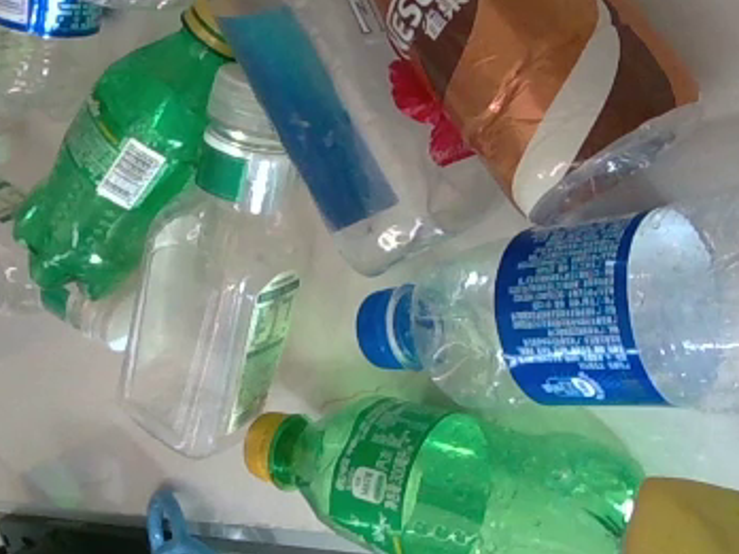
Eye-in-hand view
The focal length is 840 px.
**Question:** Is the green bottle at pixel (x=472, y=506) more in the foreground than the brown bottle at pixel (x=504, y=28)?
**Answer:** Nope.

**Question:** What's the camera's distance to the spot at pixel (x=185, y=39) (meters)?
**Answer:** Approx. 0.325m.

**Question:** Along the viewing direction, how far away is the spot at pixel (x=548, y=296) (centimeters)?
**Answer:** Approx. 24.5cm.

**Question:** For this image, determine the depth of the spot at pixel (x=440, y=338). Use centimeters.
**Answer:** Approx. 27.9cm.

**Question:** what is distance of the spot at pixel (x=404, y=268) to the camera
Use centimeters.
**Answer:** Approx. 31.7cm.

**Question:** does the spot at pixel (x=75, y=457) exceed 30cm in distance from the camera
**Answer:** Yep.

